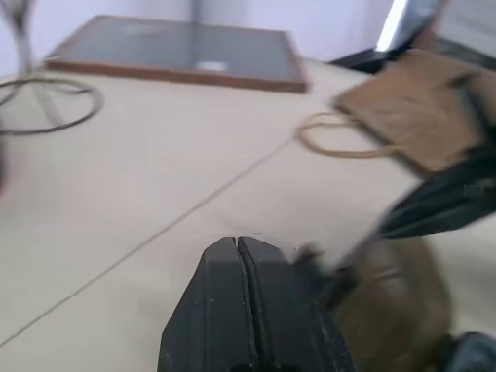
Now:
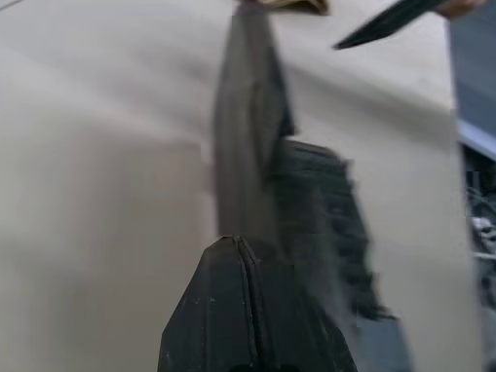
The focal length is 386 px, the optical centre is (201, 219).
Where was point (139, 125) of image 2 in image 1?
hidden
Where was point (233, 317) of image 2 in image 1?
on the gripper
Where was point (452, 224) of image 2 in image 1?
out of view
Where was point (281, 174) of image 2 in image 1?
moved
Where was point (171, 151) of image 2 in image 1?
hidden
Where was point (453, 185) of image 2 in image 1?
out of view
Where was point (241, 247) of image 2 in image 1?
on the gripper
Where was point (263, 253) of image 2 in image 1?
on the gripper
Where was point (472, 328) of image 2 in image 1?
out of view
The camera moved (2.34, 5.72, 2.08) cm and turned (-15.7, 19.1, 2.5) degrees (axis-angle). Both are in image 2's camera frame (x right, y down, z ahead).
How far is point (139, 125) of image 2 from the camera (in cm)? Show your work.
Same point in image 1: hidden, so can't triangulate
Depth ~ 24.5 cm
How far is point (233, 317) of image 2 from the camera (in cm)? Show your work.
Same point in image 1: it moves with the camera, so can't triangulate
Depth ~ 6.3 cm
